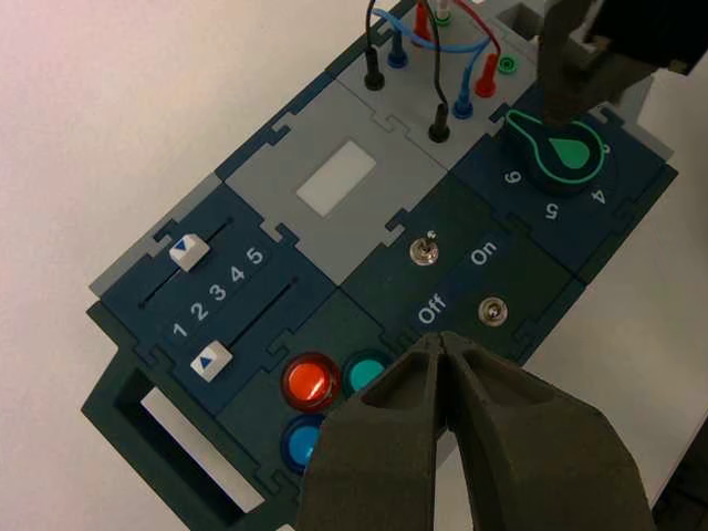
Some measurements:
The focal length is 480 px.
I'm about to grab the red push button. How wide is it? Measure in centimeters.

3.2

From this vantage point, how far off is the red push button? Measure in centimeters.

25.7

